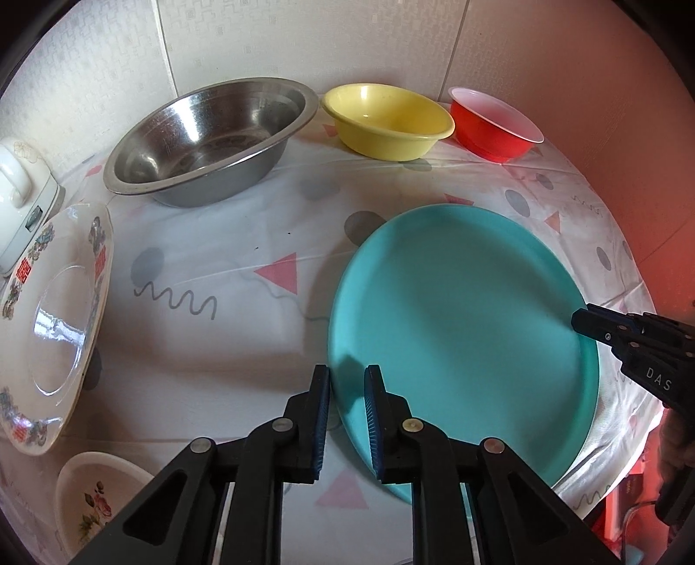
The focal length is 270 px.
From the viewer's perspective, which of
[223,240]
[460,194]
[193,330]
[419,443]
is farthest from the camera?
[460,194]

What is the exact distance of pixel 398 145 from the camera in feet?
0.580

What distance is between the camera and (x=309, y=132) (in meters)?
0.215

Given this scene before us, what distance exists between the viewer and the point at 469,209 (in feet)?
0.570

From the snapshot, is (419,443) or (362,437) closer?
(419,443)

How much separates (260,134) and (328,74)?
165 mm

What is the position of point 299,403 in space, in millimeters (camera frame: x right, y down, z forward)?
(-17, 36, 92)

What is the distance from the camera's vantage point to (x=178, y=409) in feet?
0.375

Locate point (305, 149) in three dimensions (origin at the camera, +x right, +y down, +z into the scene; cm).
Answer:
(-3.5, -13.3, 20.2)

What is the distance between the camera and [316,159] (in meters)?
0.197

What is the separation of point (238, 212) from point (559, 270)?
25.0 centimetres

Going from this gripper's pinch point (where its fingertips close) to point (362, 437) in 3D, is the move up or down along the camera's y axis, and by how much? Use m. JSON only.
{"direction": "down", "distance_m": 0.027}

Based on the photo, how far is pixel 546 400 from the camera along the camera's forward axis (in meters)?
0.128

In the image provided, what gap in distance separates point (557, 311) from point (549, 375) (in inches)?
2.06

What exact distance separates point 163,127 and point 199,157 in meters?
0.054

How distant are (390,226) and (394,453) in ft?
0.435

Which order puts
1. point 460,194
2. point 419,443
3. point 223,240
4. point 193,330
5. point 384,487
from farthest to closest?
1. point 460,194
2. point 223,240
3. point 193,330
4. point 384,487
5. point 419,443

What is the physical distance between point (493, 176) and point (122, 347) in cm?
33.8

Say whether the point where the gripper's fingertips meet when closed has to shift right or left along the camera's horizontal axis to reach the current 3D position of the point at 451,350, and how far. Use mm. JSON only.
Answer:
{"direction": "right", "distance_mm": 59}

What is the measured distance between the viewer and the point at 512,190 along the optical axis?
0.684ft

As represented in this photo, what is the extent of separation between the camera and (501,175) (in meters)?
0.218

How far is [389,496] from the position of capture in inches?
4.18

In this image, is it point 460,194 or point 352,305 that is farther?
point 460,194

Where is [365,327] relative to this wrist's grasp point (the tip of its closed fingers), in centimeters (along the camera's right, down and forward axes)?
(1.1, -2.2, 1.0)

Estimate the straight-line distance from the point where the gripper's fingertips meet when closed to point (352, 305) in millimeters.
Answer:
36

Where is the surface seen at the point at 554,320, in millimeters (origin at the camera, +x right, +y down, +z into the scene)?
(152, 12, 151)

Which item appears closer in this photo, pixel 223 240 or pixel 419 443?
pixel 419 443
